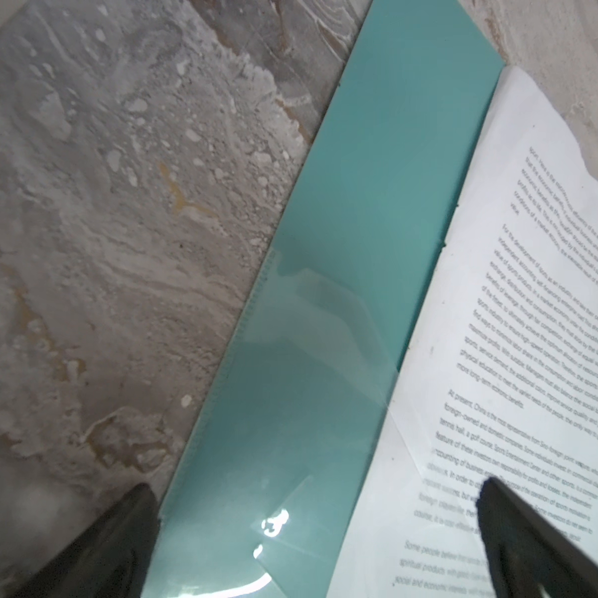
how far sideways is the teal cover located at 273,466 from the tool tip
Left 14 millimeters

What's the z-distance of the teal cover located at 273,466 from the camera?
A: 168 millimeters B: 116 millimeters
B

